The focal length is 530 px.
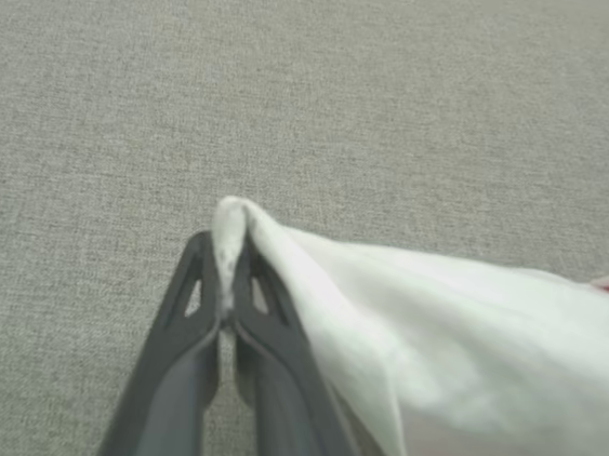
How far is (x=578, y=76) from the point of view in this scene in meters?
0.312

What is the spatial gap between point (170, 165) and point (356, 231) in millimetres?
73

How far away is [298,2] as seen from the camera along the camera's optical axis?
0.295 metres

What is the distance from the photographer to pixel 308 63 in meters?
0.256

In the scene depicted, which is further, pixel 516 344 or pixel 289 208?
pixel 289 208

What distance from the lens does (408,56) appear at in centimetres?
28.1

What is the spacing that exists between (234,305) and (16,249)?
0.360ft

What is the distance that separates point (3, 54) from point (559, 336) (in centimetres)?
22.6

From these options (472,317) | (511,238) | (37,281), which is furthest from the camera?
(511,238)

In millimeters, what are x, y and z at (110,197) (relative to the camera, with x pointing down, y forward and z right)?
(-11, 177, -68)

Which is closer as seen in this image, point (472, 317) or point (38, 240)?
point (472, 317)

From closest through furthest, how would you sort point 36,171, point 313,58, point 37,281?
1. point 37,281
2. point 36,171
3. point 313,58

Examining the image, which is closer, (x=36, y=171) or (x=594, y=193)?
(x=36, y=171)

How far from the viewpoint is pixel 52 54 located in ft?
0.708

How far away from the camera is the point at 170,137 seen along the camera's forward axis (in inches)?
7.94

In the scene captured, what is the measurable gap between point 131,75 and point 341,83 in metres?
0.097

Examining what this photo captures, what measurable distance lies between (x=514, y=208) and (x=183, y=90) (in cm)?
14.4

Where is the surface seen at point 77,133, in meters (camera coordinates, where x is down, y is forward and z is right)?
(-0.037, 0.191, -0.087)

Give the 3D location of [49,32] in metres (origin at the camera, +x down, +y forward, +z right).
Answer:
(-0.092, 0.225, -0.118)

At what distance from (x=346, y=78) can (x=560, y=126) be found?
0.104 m

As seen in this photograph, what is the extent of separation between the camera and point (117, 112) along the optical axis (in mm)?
203

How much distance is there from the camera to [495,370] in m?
0.104

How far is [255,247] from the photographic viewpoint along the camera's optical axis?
95mm
